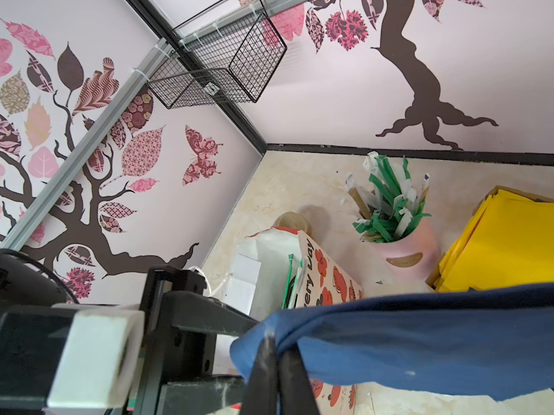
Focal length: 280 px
what's the real distance the point at (232, 108) to the point at (71, 354)
Measure in cm. Use a full sentence.

As the crow flies, the point at (232, 108) to the point at (71, 354) is 91.1 centimetres.

Answer this for the image: the point at (205, 124) closer to the camera than the point at (439, 121)?

Nope

Which sits further from the lens, the point at (232, 108) or the point at (336, 42)? Use a full sentence.

Of the two, the point at (336, 42) and the point at (232, 108), the farther is the point at (232, 108).

Tell me which of the point at (71, 354) and the point at (492, 45) sits nearer to the lens. Use a full sentence.

In the depth comparison of the point at (71, 354) and the point at (492, 45), the closer one is the point at (71, 354).

